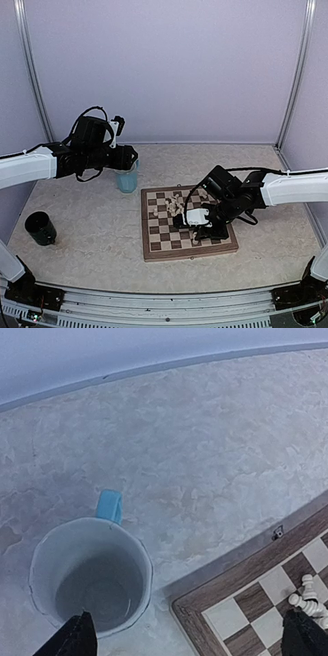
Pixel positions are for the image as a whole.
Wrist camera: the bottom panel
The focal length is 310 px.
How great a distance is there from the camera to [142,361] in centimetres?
48.0

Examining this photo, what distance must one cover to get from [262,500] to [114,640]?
0.228 meters

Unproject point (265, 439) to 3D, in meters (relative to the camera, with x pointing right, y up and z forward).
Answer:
(0.138, 0.071, 0.409)

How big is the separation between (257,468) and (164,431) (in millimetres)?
129

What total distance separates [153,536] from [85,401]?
217mm

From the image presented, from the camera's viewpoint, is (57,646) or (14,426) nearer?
(57,646)

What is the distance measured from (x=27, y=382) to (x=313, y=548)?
1.454 ft

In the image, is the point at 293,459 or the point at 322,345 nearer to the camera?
the point at 293,459

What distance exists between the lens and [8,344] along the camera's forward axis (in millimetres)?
352

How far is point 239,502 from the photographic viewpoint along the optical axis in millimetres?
358

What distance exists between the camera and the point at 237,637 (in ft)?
0.854

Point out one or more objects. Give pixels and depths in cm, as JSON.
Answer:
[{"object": "cup", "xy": [90, 573], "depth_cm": 27.3}, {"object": "board", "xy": [254, 604], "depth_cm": 27.7}]

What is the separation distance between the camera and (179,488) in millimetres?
362

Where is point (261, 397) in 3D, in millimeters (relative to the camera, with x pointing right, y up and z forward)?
(149, 144, 451)

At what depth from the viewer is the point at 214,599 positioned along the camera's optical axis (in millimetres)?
277

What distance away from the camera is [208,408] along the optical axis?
0.428m

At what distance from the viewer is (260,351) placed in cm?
53.1
